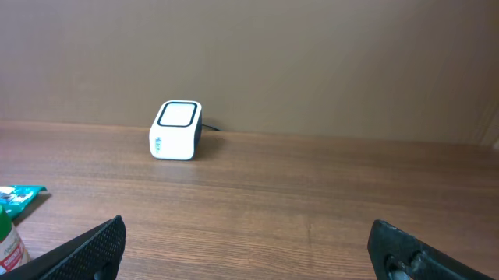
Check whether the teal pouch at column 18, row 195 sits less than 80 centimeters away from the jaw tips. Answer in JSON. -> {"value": true}
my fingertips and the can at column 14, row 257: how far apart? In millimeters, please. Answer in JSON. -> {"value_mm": 282}
